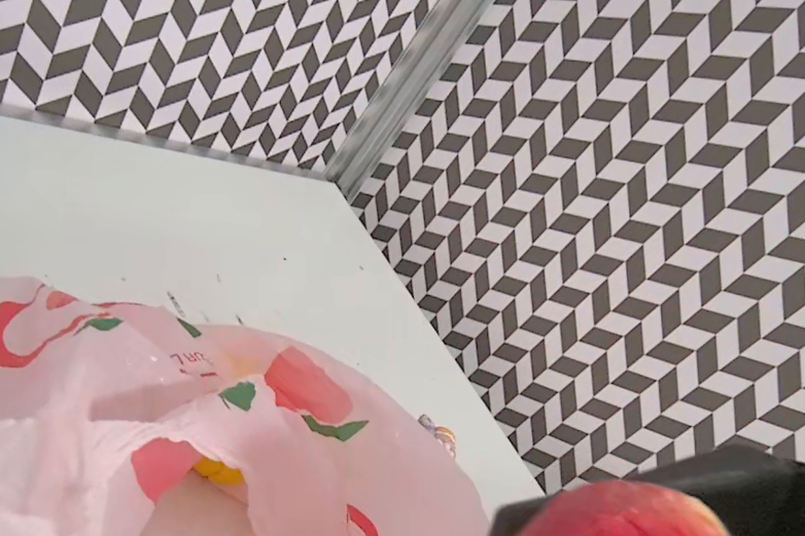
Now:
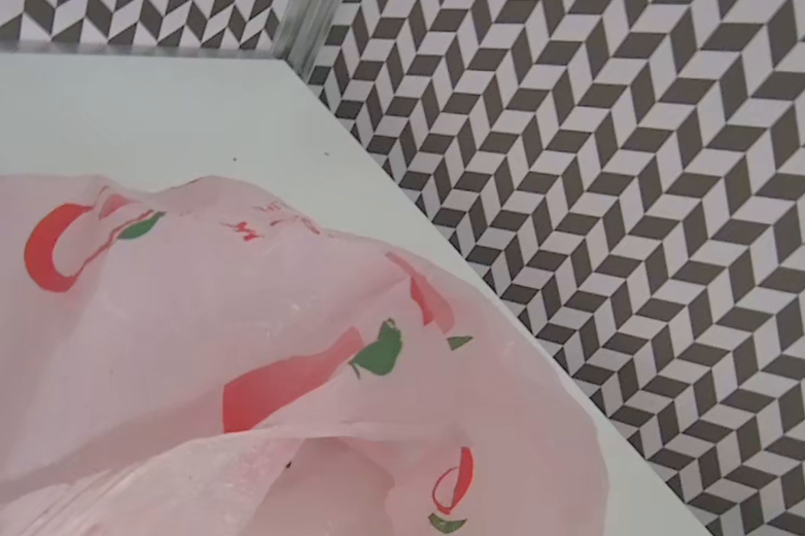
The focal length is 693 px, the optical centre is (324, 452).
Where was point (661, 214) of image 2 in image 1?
[673, 344]
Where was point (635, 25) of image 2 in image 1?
[673, 177]
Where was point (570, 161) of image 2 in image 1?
[599, 281]
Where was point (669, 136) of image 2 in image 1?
[692, 275]
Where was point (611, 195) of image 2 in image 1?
[631, 319]
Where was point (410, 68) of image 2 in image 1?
[468, 173]
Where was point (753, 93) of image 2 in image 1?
[769, 251]
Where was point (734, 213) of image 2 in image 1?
[743, 351]
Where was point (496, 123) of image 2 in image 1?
[538, 236]
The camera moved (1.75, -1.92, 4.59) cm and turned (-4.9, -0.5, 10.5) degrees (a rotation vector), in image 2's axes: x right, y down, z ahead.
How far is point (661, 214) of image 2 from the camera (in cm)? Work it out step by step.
Match in image 1: (673, 344)
Lens distortion: small, but non-square pixels can throw off triangulation
Depth by eye ~ 55.2 cm
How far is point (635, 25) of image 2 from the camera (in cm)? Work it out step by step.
Match in image 1: (673, 177)
Lens distortion: small, but non-square pixels can throw off triangulation
Depth by eye ~ 51.6 cm
